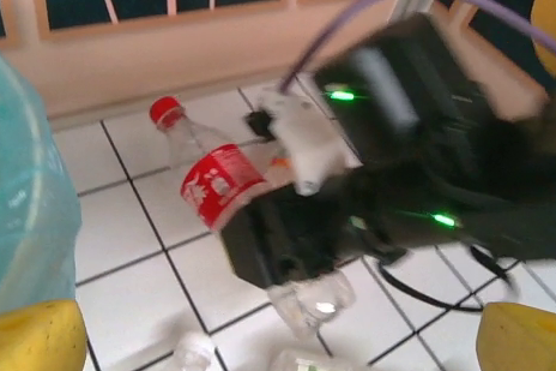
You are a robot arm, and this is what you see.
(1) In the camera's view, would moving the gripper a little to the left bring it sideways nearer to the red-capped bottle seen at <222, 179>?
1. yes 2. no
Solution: 1
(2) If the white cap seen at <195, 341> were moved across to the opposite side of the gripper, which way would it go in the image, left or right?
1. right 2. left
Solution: 1
